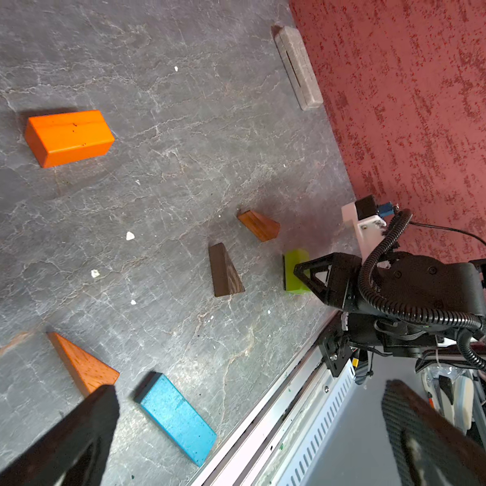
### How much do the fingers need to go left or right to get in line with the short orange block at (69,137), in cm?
left 15.7 cm

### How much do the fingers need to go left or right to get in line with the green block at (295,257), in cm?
right 7.2 cm

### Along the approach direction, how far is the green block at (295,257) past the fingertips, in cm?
roughly 31.6 cm

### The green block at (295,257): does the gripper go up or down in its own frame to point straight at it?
down

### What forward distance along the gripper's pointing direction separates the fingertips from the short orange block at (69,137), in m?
roughly 0.185 m

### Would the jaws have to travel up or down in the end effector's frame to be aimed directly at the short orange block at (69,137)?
up

